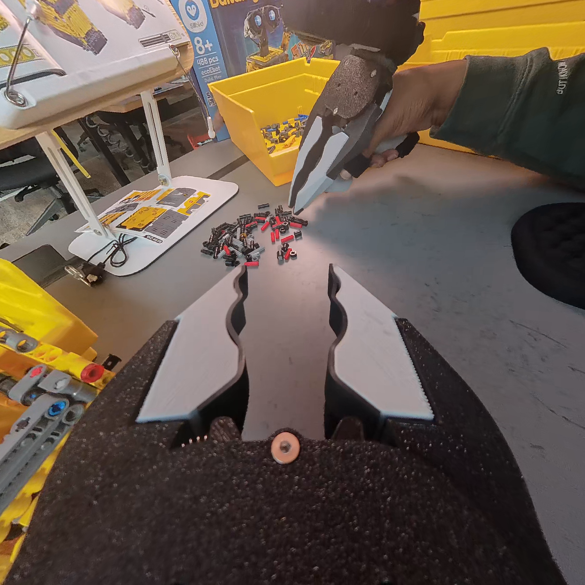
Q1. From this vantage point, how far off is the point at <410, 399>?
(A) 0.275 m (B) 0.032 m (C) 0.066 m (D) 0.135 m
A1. C

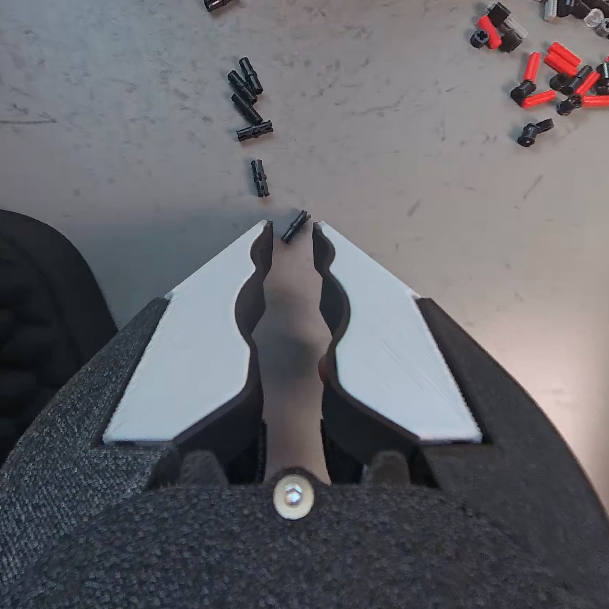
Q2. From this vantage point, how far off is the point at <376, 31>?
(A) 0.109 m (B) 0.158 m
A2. B

